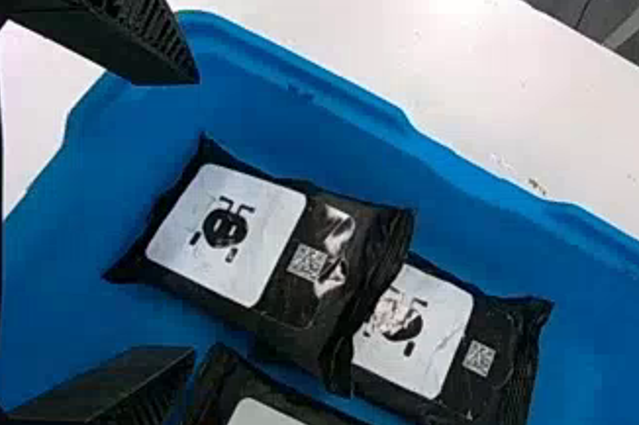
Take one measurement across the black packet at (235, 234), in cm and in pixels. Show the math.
Actual size ≈ 12.1 cm
Edges: (161, 197), (373, 303)
Size in pixels = √((373 − 161)² + (303 − 197)²) = 237 px
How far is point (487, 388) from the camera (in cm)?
21.2
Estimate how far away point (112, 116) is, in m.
0.176
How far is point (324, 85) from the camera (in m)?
0.193
